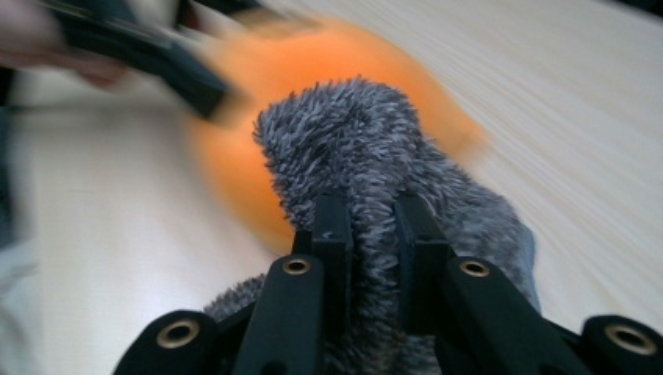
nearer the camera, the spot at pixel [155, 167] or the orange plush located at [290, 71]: The orange plush located at [290, 71]
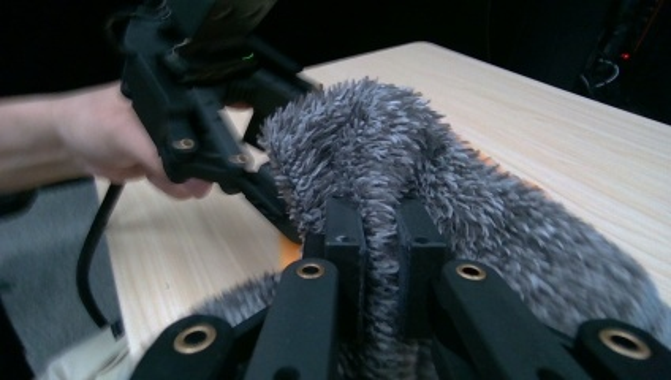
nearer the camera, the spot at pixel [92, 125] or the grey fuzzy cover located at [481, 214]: The grey fuzzy cover located at [481, 214]
